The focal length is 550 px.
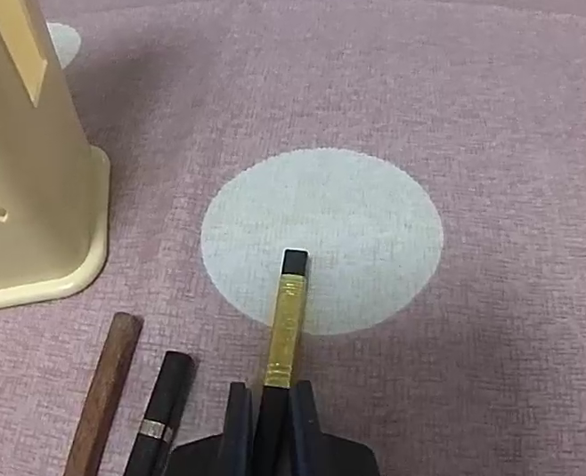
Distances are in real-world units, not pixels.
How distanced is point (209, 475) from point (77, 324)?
3.21 inches

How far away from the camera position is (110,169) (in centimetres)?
18.5

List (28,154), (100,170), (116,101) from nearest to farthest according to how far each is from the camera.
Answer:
(28,154)
(100,170)
(116,101)

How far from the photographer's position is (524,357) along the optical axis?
0.133m

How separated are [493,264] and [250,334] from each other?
0.235 feet

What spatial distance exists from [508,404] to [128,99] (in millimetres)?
176

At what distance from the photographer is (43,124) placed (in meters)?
0.128

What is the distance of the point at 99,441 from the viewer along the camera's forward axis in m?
0.124

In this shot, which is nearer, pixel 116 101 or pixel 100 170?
pixel 100 170

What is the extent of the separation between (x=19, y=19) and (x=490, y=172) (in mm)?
149

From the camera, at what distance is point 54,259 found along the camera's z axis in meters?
0.147

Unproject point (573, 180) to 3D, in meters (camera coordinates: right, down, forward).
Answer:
(0.095, -0.020, 0.167)

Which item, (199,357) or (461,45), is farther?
(461,45)

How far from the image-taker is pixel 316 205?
0.168 meters

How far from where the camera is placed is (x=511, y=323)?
13.9 cm

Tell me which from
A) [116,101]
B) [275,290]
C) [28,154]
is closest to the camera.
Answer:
[28,154]

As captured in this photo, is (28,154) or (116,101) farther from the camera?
(116,101)

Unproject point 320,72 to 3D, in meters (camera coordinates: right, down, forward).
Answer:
(0.011, -0.065, 0.209)

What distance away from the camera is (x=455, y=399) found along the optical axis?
0.128 metres

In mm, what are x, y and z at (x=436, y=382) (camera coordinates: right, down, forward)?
(36, 36, 131)

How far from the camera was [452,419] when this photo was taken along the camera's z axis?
12.4cm

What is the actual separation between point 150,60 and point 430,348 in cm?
17.0

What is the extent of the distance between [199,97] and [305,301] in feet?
0.329
